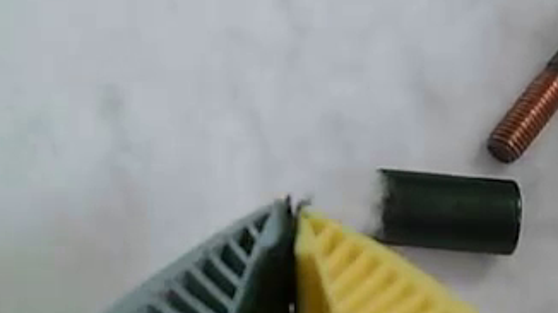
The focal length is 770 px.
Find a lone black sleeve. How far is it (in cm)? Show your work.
Pixel: (447, 211)
Edges: (380, 206), (521, 219)
Size in pixels = √((521 - 380)² + (219 - 206)²) = 142 px
Physical size ≈ 3.3 cm
Distance from the camera = focal length · physical size / size in pixels = 770 · 3.3 / 142 = 17.9 cm
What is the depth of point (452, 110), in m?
0.207
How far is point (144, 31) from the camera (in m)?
0.216
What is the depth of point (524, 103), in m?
0.201
